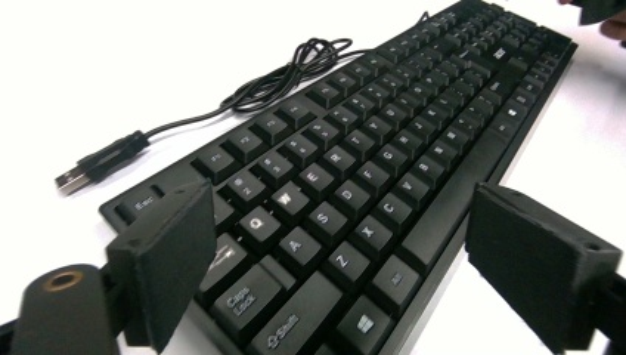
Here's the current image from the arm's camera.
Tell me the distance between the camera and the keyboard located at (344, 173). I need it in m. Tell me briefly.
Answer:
Looks like 0.167m.
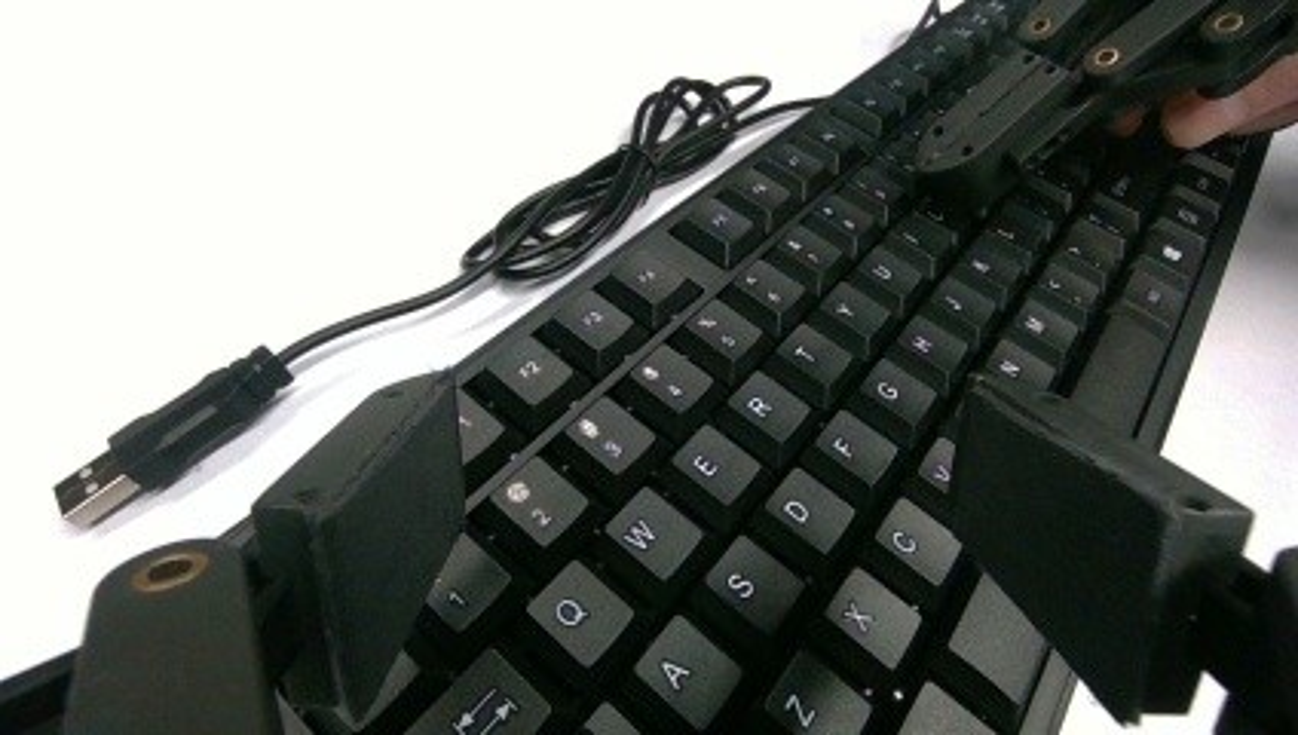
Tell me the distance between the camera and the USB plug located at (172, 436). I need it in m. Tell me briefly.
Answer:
Looks like 0.132m.
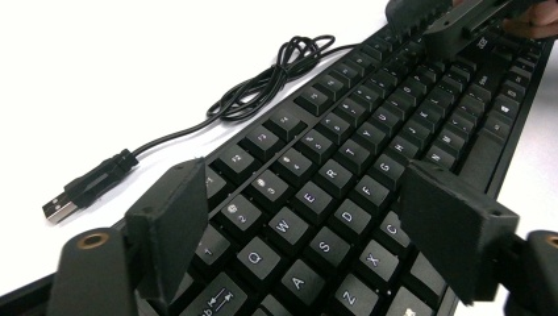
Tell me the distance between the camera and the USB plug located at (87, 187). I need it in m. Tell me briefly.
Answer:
Looks like 0.138m.
